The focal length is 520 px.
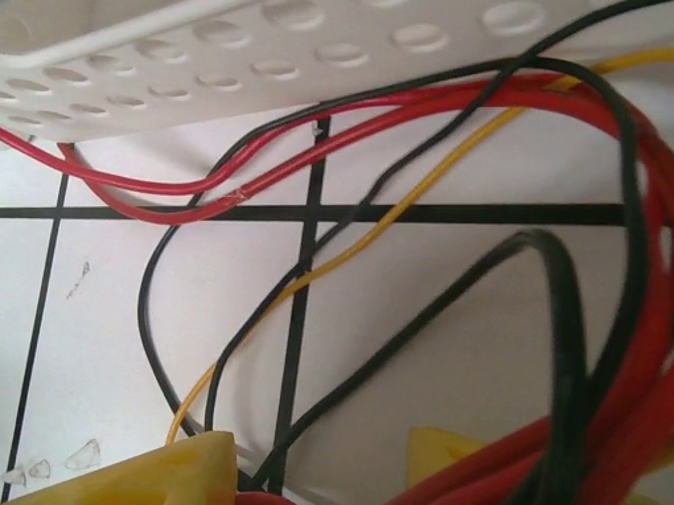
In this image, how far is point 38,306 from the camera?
6.48 inches

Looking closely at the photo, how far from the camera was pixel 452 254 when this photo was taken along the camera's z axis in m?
0.102

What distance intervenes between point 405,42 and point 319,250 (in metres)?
0.046

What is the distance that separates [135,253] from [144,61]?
6.1 cm

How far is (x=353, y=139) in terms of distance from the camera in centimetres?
11.6

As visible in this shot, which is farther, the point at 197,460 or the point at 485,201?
the point at 485,201

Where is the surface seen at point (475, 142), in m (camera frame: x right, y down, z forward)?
(0.027, -0.021, 0.104)

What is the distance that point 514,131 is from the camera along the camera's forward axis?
10.1cm

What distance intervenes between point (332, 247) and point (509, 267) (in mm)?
38

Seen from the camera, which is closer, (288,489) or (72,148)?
(288,489)

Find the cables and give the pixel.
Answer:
(510, 484)

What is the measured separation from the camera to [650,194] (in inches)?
3.31

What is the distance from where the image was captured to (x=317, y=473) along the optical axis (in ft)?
0.351

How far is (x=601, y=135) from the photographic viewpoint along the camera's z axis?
9.3cm

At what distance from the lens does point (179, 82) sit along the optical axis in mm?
113

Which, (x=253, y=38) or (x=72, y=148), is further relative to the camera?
(x=72, y=148)

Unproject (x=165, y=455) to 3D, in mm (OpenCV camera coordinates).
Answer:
(-27, 31, 79)

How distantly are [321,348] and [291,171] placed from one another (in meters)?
0.042
